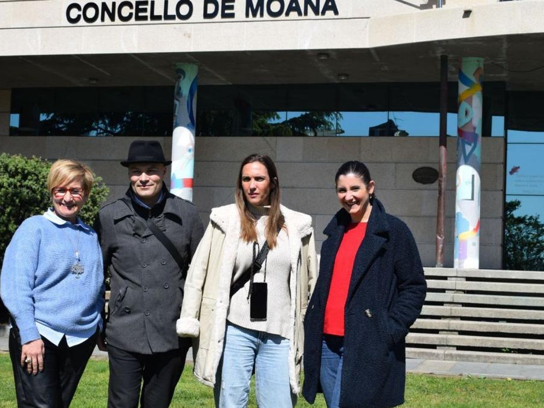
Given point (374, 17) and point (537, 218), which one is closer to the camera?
point (374, 17)

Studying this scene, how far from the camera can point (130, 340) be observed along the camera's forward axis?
4986mm

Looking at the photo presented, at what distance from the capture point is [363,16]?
51.7 feet

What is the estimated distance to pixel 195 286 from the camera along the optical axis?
488 cm

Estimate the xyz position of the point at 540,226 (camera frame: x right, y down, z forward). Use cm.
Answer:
(553, 46, 1867)

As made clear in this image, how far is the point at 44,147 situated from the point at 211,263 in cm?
1641

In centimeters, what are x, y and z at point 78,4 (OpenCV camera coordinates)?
(-366, -378, 1688)

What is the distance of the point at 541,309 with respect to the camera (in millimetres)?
13721

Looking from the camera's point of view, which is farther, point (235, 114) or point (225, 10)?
point (235, 114)

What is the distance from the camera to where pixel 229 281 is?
4.84 meters

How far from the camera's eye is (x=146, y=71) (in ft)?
60.5

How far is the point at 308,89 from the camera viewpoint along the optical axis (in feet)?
63.2

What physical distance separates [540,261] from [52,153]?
1098cm

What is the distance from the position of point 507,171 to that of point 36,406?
15.4 meters

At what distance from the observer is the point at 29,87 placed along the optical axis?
20.6m

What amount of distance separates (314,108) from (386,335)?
14781 mm

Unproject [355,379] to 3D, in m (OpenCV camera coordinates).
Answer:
(0.44, 0.92, 4.71)

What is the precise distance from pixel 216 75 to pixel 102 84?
10.2 ft

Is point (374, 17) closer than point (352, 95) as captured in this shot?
Yes

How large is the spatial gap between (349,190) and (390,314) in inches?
27.7

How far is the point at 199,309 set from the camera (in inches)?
193

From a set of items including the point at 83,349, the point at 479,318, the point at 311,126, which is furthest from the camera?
the point at 311,126

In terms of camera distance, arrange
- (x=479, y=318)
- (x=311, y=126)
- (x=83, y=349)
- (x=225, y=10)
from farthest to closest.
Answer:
(x=311, y=126), (x=225, y=10), (x=479, y=318), (x=83, y=349)
